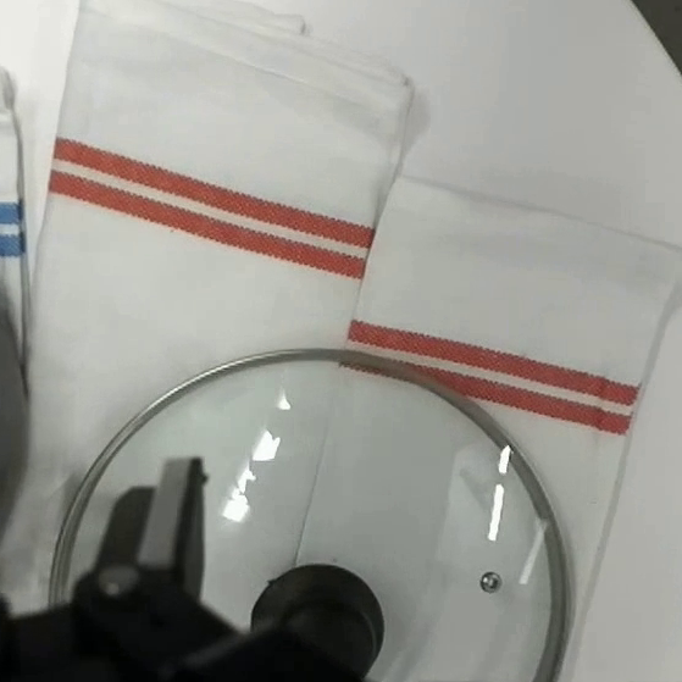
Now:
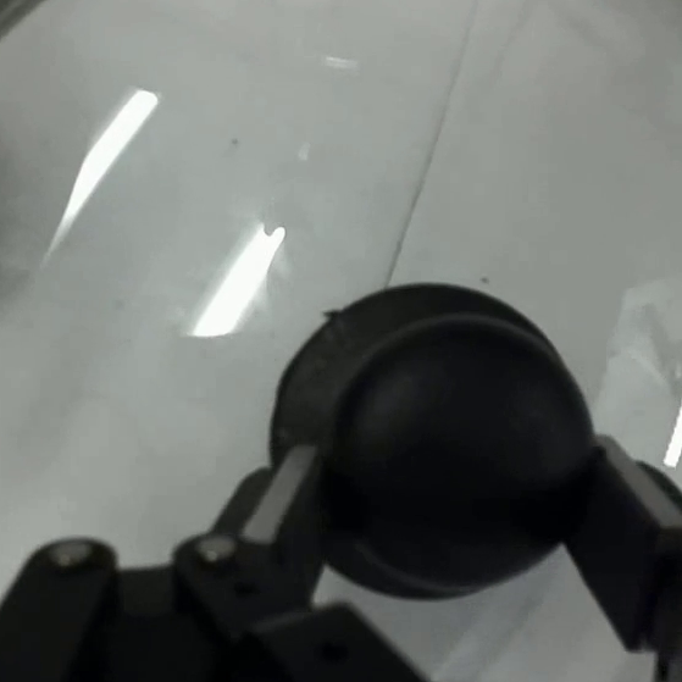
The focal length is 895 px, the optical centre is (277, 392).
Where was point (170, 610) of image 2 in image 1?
on the gripper
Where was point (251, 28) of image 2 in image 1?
[230, 440]
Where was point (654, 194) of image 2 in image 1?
[426, 489]
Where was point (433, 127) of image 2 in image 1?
[318, 473]
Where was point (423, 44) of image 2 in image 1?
[310, 436]
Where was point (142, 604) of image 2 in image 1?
on the gripper
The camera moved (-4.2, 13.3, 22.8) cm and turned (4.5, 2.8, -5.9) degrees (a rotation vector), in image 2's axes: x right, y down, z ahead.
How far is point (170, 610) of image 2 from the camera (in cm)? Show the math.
Same point in image 1: it moves with the camera, so can't triangulate
Estimated depth ≈ 11.5 cm
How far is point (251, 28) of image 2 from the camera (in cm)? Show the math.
Same point in image 1: (230, 440)
Lens distortion: small
Corrected for the turn = (230, 440) rotated by (-4.5, -2.8, 5.9) degrees = (177, 504)
Parallax in y = 504 - 28 = 476 px
Pixels from centre = 504 - 392 = 112 px
Depth = (focal length × move down - pixels from centre × move ahead) / parallax = (895 × 13.3 - 112 × 22.8) / 476 = (11903.5 - 2553.6) / 476 = 9349.9 / 476 = 19.6 cm
